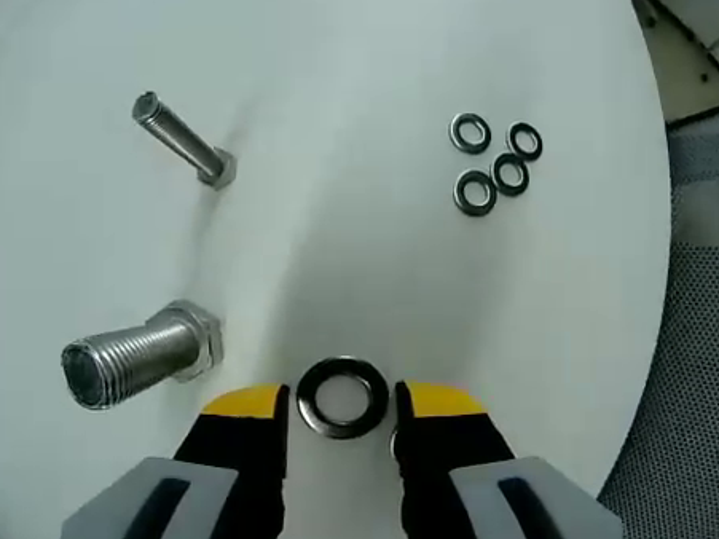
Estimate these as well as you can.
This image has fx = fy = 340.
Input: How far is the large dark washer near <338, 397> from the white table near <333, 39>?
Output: 6.3 in
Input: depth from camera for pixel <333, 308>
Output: 5.0 in
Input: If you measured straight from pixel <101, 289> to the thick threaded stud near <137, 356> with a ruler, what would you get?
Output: 3.0 in
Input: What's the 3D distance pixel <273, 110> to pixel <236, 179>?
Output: 1.3 in
